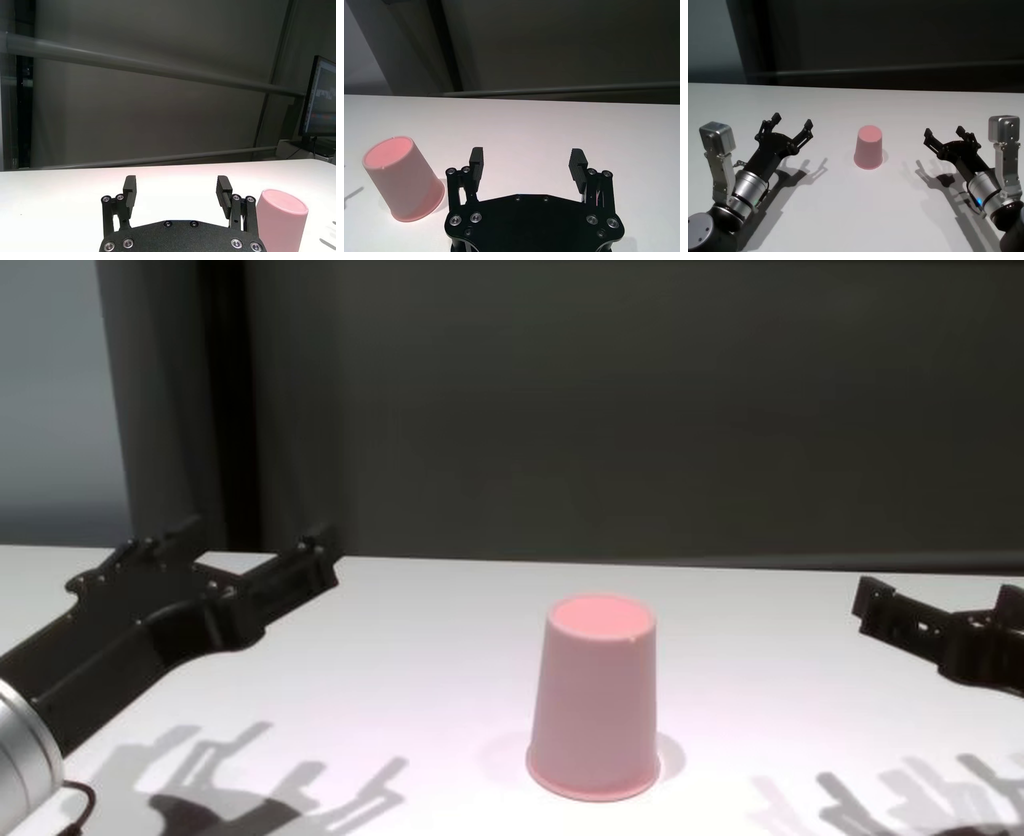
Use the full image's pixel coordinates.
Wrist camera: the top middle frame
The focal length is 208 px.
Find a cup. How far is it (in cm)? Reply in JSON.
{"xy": [402, 179], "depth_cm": 20.9}
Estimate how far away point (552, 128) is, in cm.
35.5
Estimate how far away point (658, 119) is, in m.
0.340
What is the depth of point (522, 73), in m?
0.906
